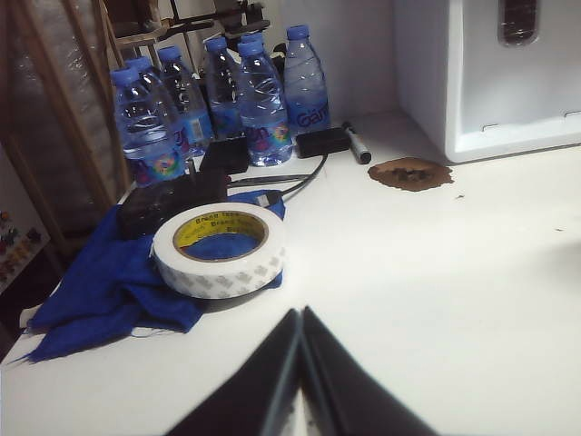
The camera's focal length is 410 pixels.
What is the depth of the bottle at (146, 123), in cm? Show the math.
True span ≈ 5.8 cm
Endpoints: (119, 133), (164, 117)
Span in the image = √((164 − 119)² + (133 − 117)²) = 48 px
Depth = focal length × true span / span in the image = 410 × 5.8 / 48 = 49.5 cm
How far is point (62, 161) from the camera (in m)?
1.777
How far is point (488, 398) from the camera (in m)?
0.255
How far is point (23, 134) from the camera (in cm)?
171.8
